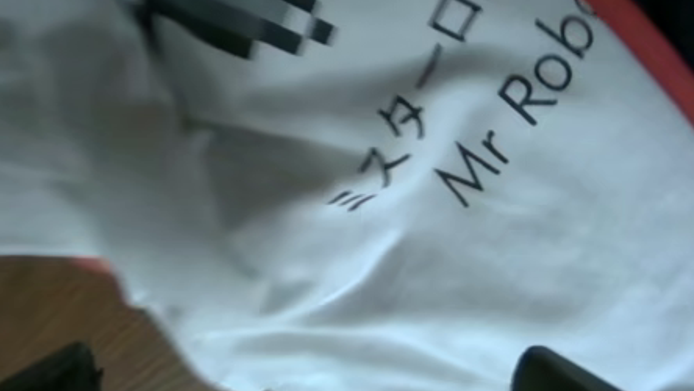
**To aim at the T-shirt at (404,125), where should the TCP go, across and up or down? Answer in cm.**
3.1 centimeters to the right / 2.2 centimeters up.

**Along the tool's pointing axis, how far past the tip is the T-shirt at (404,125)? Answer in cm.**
Around 8.1 centimeters.

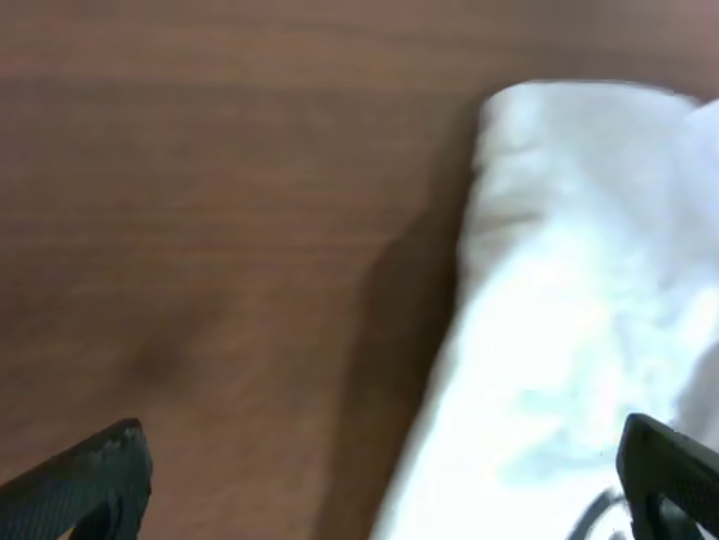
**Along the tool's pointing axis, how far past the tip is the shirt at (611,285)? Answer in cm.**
Around 13.1 centimeters.

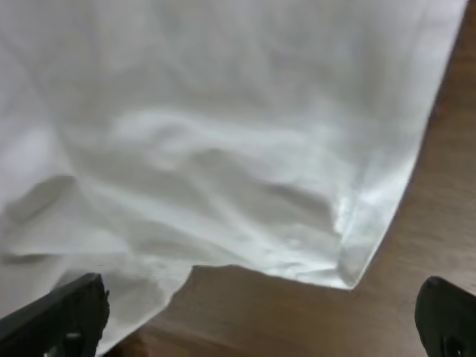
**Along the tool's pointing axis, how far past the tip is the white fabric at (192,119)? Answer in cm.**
Around 6.8 centimeters.

